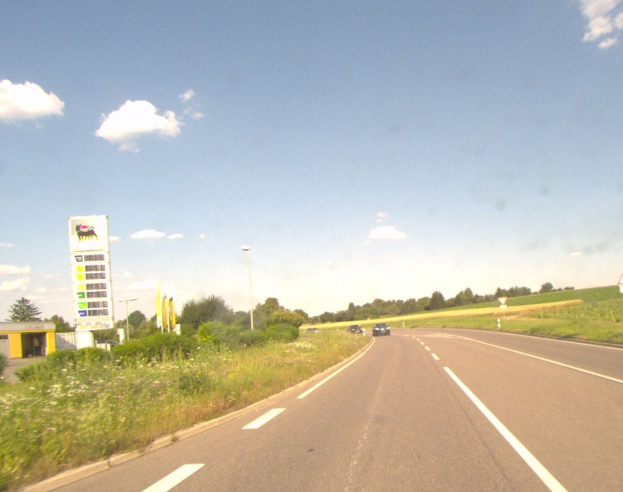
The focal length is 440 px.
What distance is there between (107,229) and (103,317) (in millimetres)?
3853

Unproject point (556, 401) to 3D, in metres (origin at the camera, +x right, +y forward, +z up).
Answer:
(4.61, 7.23, -2.86)

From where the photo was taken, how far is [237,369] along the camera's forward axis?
41.7 feet

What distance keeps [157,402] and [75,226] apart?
53.0 feet

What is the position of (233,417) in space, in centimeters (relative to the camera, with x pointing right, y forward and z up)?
(-131, 779, -300)

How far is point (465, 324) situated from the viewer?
5131 cm

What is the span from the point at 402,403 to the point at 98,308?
55.1 feet

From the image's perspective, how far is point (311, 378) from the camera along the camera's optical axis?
12.6m

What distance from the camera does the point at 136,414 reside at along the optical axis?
7.34m

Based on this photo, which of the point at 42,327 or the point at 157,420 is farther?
the point at 42,327

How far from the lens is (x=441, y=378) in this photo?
1116 centimetres

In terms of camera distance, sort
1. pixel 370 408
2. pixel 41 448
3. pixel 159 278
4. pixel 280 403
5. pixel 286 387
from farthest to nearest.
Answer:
pixel 159 278 → pixel 286 387 → pixel 280 403 → pixel 370 408 → pixel 41 448

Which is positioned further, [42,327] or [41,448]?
[42,327]

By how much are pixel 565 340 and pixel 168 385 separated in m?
20.0

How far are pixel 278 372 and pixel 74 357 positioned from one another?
33.7 ft

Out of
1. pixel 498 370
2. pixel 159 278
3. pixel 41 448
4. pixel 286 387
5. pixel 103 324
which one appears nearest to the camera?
pixel 41 448

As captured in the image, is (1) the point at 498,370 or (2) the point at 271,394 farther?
(1) the point at 498,370

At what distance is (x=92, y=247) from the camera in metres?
21.6

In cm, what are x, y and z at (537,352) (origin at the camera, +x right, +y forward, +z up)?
(939, 1642, -424)

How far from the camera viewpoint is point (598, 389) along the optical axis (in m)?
7.78

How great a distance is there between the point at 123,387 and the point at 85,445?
3.16 meters

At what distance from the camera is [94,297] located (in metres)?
21.4

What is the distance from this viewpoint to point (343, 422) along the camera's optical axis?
23.3 feet
